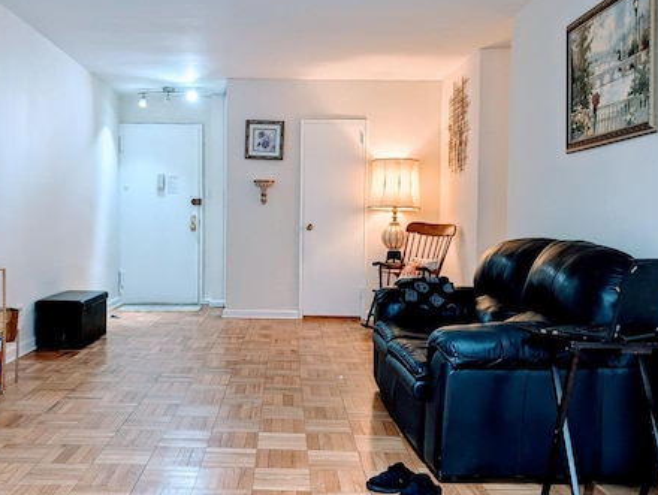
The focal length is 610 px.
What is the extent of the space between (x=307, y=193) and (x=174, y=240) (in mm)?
1750

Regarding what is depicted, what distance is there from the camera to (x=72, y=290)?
202 inches

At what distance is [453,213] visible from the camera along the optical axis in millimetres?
5712

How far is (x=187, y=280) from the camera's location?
22.4 feet

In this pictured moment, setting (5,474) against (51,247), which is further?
(51,247)

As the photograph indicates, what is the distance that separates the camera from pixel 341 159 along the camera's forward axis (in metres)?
6.09

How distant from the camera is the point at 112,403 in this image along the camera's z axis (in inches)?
128

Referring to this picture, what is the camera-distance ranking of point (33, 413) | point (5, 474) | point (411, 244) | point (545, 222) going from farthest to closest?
point (411, 244), point (545, 222), point (33, 413), point (5, 474)

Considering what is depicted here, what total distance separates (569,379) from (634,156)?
1231 mm

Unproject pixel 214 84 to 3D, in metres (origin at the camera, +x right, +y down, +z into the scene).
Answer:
(-1.21, -1.72, 6.31)

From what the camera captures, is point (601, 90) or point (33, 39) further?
point (33, 39)

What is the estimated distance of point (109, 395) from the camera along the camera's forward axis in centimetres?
338

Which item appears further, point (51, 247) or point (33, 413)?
point (51, 247)

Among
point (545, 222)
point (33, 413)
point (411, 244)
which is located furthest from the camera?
point (411, 244)

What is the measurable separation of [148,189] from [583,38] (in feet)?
16.0

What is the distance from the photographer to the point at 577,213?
3331 millimetres

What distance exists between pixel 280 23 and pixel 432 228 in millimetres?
2296

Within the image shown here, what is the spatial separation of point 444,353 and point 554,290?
59 centimetres

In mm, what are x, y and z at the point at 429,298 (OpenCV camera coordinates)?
(557, 282, 3476)

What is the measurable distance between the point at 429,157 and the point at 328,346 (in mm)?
2352

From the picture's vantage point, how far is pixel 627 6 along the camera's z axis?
282 centimetres

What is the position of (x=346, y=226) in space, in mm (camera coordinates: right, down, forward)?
(164, -211, 6109)

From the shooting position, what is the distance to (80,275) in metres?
5.42
